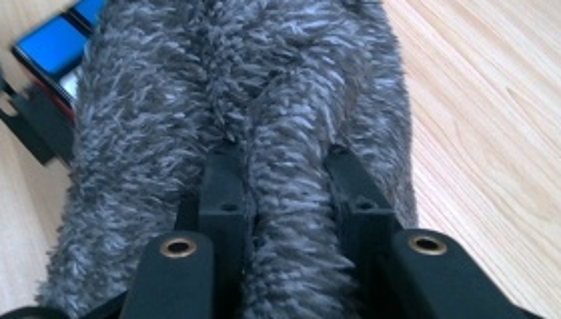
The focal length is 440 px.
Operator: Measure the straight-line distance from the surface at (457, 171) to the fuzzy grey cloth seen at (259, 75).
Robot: about 20.5 cm
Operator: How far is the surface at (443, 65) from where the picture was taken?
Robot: about 31.7 cm
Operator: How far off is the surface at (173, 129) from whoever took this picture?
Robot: about 9.3 cm
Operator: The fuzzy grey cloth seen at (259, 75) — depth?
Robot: about 9.5 cm
